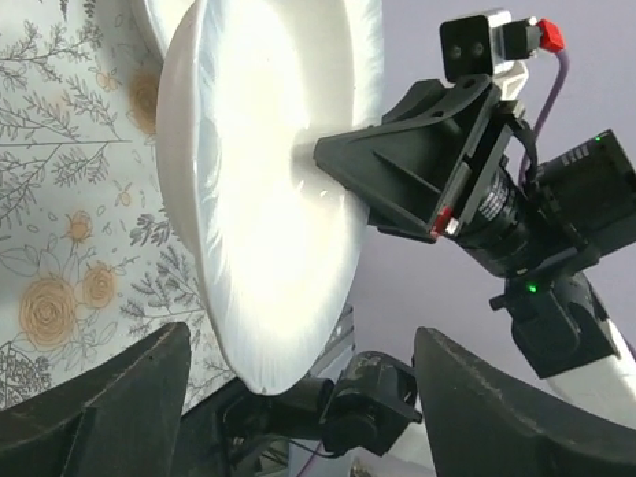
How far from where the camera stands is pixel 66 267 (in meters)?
0.31

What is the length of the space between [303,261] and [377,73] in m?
0.11

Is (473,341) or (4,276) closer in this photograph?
(4,276)

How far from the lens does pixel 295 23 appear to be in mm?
239

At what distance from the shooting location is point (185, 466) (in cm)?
40.5

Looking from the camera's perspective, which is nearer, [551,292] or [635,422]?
[551,292]

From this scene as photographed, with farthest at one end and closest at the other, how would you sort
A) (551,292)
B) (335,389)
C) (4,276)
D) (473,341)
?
1. (473,341)
2. (335,389)
3. (551,292)
4. (4,276)

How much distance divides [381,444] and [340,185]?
0.912 feet

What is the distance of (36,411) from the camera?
0.269 feet

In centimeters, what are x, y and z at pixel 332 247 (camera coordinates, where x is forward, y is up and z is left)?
(29.3, -0.5, -0.8)

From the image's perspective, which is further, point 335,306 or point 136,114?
point 136,114

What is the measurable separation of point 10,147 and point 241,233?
14.0 cm

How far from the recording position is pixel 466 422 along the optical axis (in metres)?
0.10

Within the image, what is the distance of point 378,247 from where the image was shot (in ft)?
2.58

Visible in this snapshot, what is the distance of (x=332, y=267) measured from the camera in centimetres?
29.1

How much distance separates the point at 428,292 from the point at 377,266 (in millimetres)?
82

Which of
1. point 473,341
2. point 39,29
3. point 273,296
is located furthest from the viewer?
point 473,341

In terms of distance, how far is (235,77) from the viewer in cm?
22.4

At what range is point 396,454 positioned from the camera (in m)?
0.47

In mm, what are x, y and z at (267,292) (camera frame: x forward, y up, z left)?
(244, -25, 23)

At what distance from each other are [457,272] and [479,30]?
465 mm

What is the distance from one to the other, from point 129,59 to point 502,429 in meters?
0.37

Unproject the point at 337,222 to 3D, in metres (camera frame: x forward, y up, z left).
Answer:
(0.297, 0.008, -0.011)
